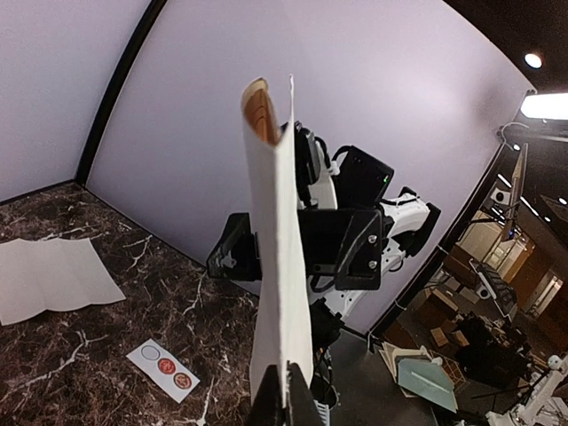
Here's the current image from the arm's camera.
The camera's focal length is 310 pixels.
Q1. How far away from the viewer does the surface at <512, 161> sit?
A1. Somewhere near 65.5 cm.

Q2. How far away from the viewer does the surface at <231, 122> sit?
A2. Somewhere near 73.8 cm.

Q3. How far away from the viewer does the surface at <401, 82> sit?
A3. Somewhere near 65.9 cm.

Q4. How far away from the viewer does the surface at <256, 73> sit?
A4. Somewhere near 69.6 cm.

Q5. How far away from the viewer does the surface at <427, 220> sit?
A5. Somewhere near 54.6 cm.

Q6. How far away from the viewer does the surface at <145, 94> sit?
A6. Somewhere near 74.0 cm.

